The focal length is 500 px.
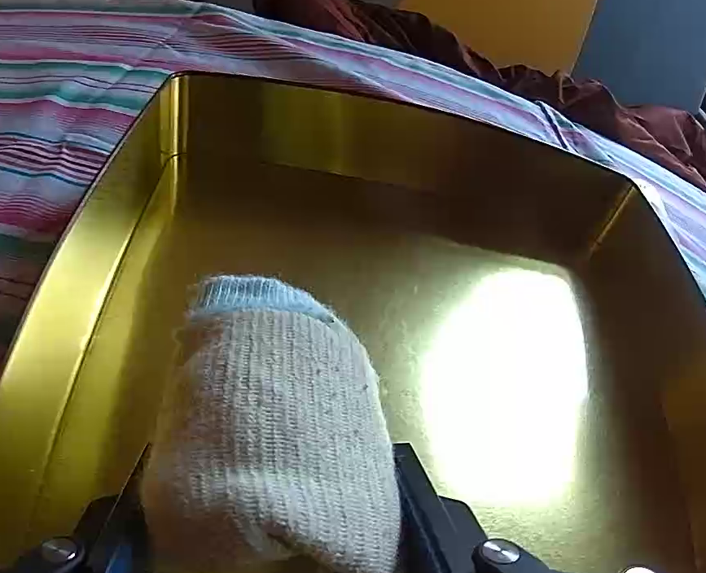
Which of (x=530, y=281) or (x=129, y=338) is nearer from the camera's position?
(x=129, y=338)

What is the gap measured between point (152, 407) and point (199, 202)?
112mm

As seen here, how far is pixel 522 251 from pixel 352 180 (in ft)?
0.34

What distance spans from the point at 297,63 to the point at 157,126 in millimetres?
172

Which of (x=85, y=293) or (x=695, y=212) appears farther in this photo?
(x=695, y=212)

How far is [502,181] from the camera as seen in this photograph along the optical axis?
28.0 centimetres

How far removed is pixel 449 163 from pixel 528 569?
0.767ft

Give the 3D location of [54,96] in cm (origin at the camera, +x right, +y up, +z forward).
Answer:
(-19.1, 13.1, 27.1)

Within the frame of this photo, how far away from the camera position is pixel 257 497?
0.245ft

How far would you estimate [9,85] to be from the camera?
0.27m

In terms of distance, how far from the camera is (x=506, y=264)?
0.868 feet

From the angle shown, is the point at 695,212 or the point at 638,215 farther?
the point at 695,212

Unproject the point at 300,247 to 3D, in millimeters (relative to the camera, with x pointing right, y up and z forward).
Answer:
(-24, 18, 230)

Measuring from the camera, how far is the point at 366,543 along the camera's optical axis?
0.08m

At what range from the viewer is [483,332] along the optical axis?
0.23 metres

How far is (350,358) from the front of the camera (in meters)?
0.11

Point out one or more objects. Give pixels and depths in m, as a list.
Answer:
- rolled cream knitted sock (273,420): 0.087 m
- gold tin tray (94,273): 0.164 m

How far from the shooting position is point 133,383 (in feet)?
0.54
